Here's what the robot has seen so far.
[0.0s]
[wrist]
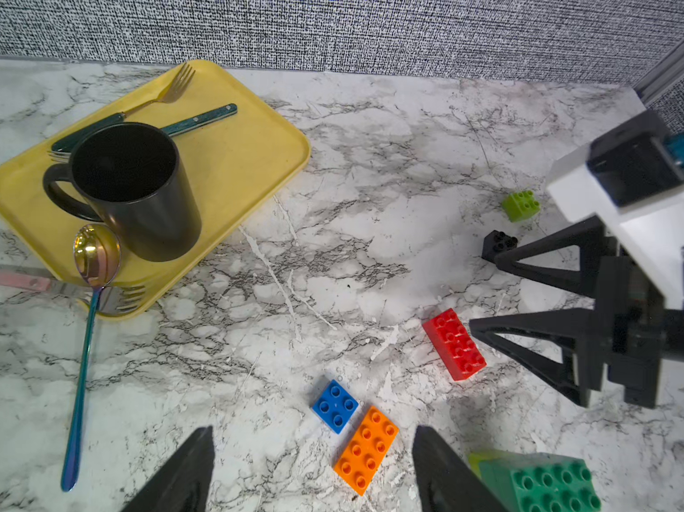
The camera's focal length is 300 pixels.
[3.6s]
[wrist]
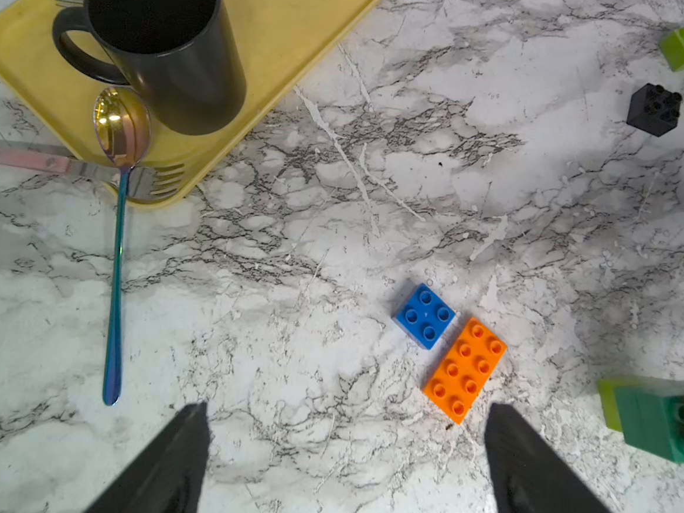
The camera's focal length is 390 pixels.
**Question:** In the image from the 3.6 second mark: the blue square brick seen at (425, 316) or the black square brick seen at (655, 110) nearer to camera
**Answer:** the blue square brick

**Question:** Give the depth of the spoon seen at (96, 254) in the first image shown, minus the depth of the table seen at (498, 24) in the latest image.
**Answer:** -9.8 cm

